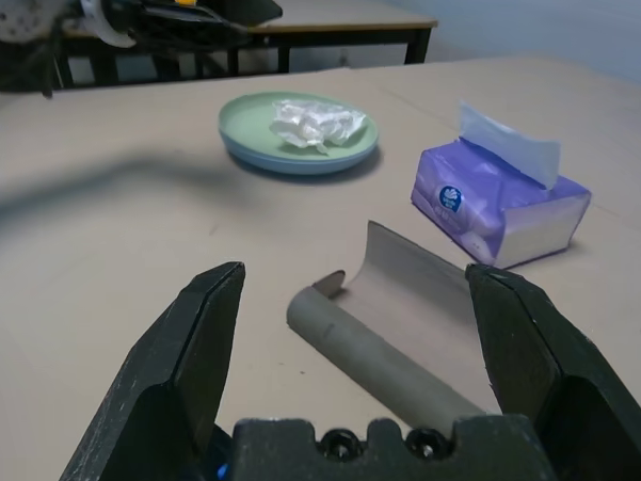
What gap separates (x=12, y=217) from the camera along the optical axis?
0.347m

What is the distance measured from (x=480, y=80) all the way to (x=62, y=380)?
0.876m

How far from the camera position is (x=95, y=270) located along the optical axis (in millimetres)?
307

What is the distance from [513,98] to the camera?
771mm

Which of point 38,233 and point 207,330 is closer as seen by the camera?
point 207,330

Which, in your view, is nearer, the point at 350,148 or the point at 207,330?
the point at 207,330

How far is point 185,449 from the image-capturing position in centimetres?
8.5

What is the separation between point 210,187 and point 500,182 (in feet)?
0.883

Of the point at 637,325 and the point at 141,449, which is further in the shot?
the point at 637,325

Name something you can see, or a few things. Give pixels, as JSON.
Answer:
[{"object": "stacked plates", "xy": [293, 151]}]

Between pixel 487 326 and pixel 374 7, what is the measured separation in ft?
5.671

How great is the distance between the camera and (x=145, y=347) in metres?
0.084

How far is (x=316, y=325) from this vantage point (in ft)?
0.869

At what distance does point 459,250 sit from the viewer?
37.4 cm

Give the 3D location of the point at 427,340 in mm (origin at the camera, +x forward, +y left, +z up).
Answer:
(279, -70, -66)

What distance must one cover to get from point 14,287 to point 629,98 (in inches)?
41.20

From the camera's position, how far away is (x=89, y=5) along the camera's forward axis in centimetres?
30.5

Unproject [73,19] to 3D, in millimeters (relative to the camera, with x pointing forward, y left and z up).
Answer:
(319, 193, 172)
